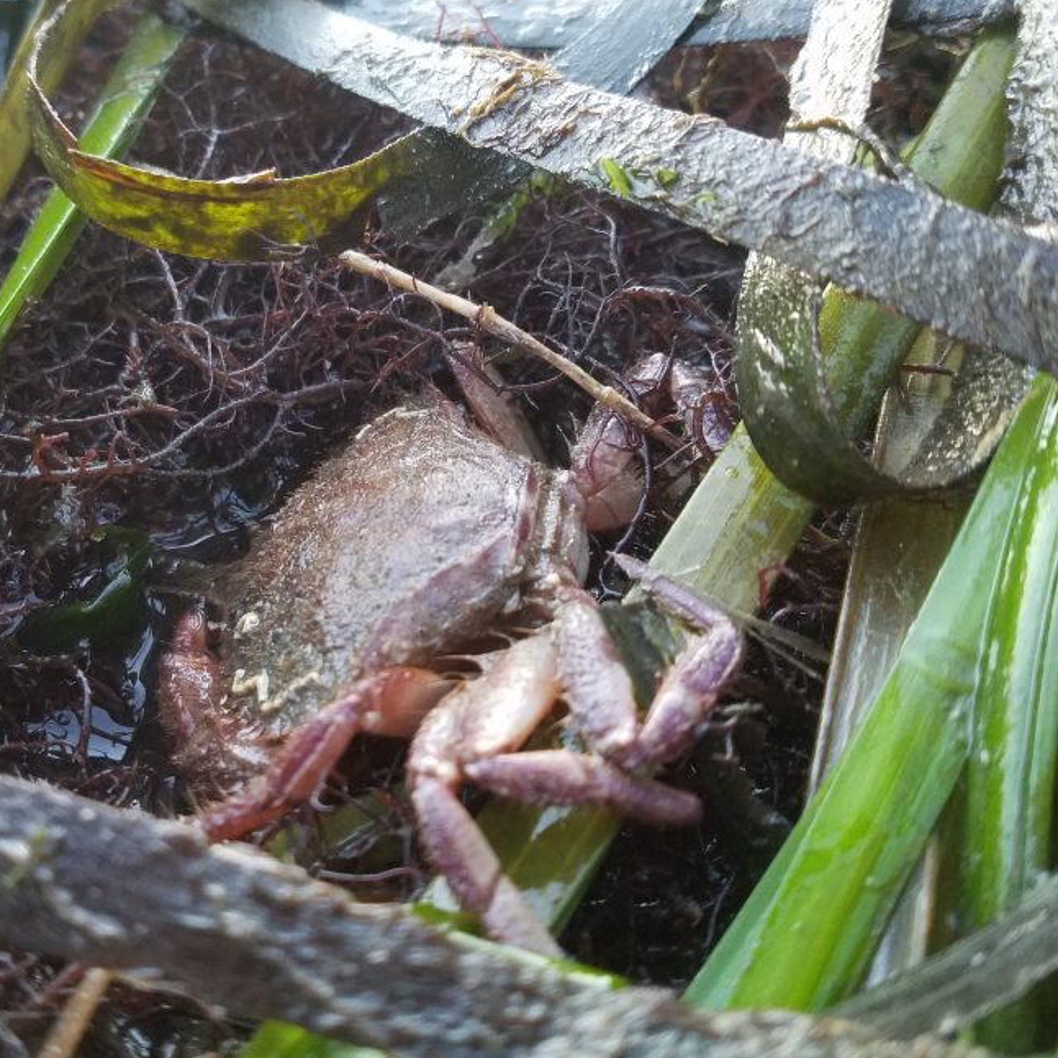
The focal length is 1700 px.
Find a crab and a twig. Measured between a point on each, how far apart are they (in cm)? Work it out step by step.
Crab: at (411, 613), depth ~ 15.2 cm
Twig: at (511, 336), depth ~ 16.5 cm
Offset across the image ~ 2.8 cm
Depth offset = 16.5 - 15.2 = 1.3 cm
Total distance = sqrt(offset across the image**2 + depth offset**2) = sqrt(2.8**2 + 1.3**2) = 3.1 cm
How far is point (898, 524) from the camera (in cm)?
13.8
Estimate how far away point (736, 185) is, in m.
0.135
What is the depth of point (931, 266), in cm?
12.7
